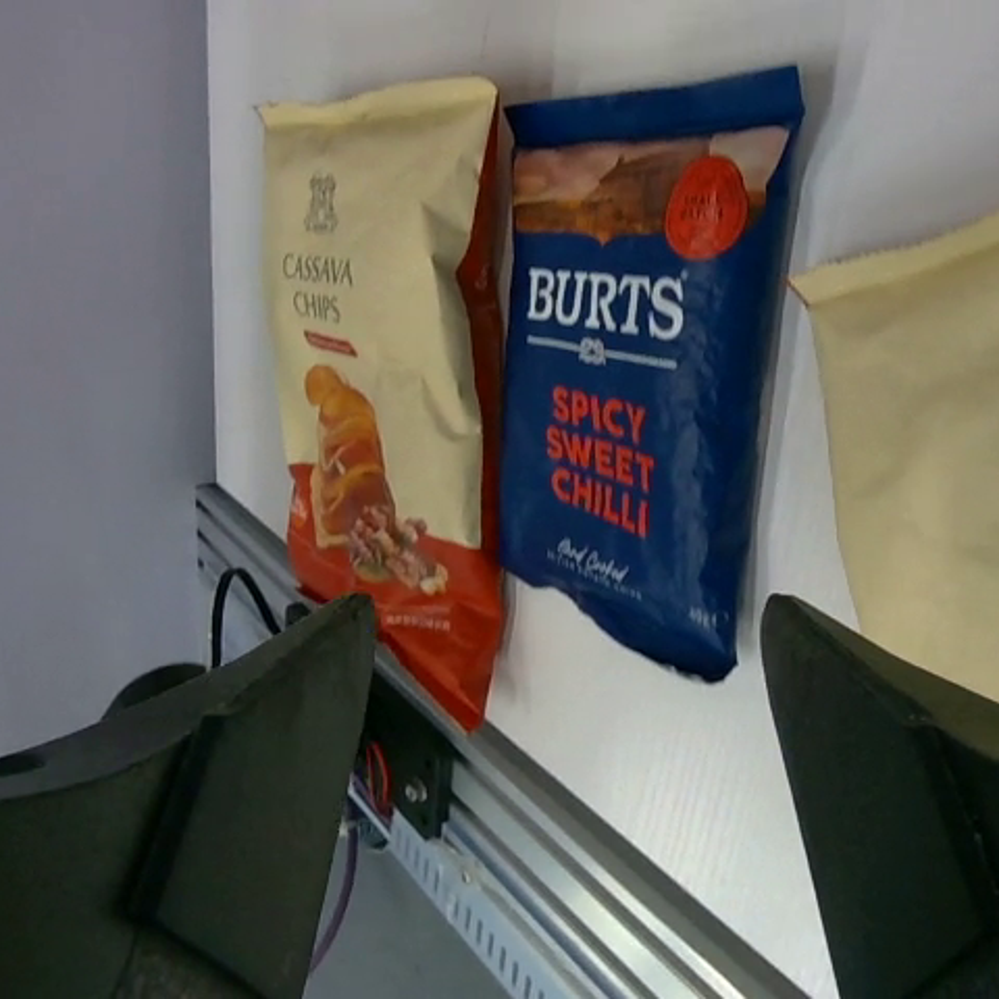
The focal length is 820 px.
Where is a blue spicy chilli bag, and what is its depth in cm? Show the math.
Pixel: (652, 192)
Edge pixels: (644, 653), (656, 91)
Size in pixels = √((656 − 644)² + (653 − 91)²) = 562 px
Physical size ≈ 19.4 cm
Depth = focal length × physical size ÷ size in pixels = 820 × 19.4 ÷ 562 = 28.3 cm
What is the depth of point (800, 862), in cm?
28.3
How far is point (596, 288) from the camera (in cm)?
28.0
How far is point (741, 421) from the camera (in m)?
0.26
